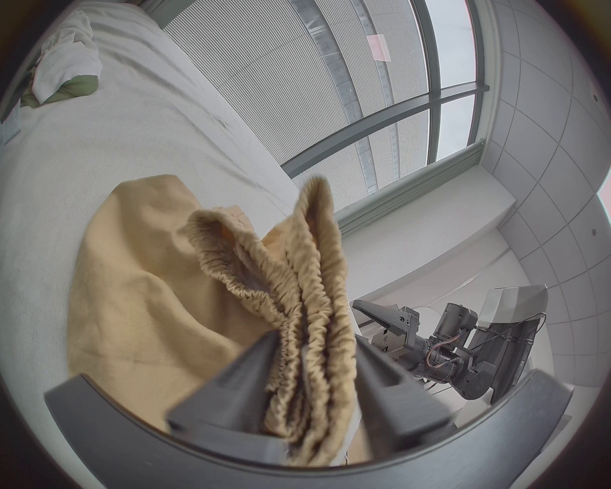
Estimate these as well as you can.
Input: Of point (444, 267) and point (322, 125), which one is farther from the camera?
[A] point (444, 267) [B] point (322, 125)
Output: A
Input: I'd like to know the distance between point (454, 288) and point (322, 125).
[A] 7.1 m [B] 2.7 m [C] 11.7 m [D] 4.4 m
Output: B
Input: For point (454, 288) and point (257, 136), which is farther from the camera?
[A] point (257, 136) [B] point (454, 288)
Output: B
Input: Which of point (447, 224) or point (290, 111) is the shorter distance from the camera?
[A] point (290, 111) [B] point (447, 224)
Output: A
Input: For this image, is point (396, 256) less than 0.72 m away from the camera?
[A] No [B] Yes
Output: A
